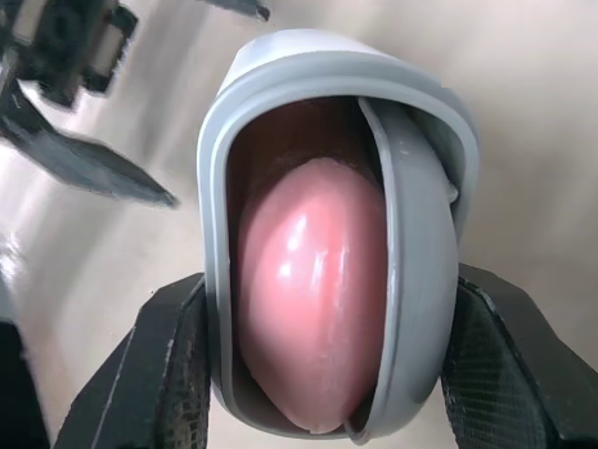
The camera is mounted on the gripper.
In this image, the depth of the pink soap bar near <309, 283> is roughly 6.6 cm.
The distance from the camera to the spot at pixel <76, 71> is 18.7 cm.
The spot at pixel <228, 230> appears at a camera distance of 7.6 cm.
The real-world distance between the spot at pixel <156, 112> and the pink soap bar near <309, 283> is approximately 19.9 cm.
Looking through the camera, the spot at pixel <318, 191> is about 6.8 cm away.
